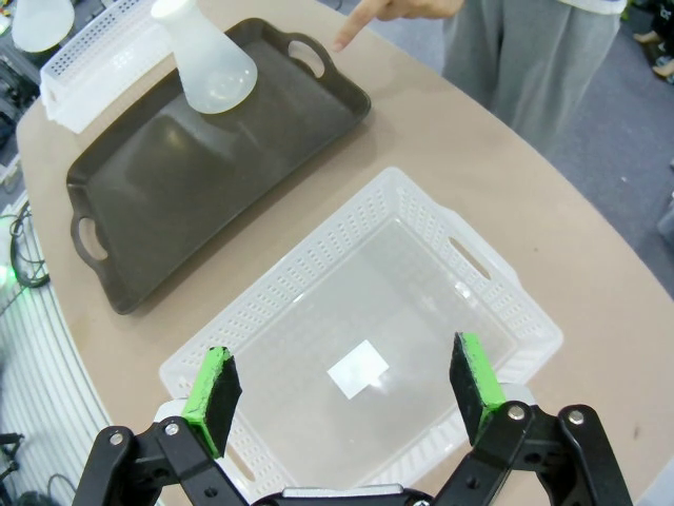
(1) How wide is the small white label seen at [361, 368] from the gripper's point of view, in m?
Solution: 0.051 metres.
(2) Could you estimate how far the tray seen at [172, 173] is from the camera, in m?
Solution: 0.463 metres.
